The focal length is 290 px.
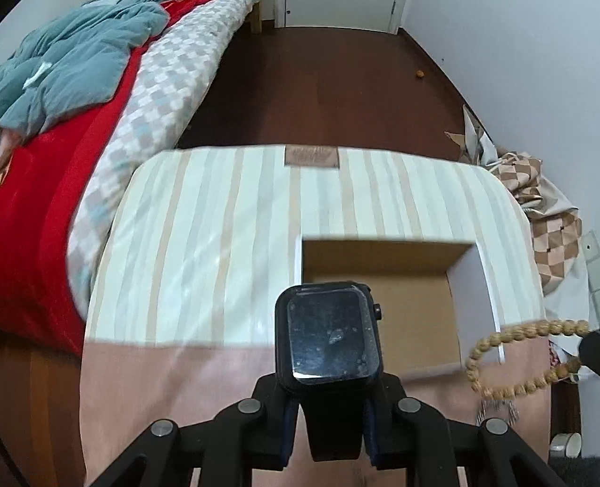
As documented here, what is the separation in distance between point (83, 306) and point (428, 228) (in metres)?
0.47

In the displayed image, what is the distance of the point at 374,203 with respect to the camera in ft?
1.17

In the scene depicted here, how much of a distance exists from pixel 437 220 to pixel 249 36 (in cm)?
207.8

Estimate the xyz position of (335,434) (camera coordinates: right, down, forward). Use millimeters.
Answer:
(12, 72, 91)

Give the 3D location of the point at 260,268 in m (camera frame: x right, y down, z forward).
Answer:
(-0.043, 0.026, 0.311)

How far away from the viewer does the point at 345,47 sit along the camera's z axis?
1.57 meters

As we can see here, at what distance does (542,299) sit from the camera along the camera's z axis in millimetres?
292

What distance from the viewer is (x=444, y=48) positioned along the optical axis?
1.26 metres

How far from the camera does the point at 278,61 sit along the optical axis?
1.44 m

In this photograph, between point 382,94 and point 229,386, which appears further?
point 382,94

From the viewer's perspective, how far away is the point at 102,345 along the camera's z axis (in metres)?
0.26

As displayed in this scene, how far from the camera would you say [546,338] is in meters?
0.27

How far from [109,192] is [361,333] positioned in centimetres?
40.8

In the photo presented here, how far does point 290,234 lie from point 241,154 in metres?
0.15

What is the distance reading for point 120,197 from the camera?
1.188 feet

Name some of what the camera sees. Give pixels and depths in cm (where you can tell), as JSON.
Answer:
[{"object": "silver chain", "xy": [496, 410]}, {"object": "open white cardboard box", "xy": [419, 280], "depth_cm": 30.3}, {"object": "bracelet", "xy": [513, 355]}, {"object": "black smartwatch", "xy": [328, 332], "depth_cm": 8.6}]

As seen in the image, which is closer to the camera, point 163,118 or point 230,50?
point 163,118

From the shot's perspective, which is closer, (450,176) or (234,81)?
(450,176)
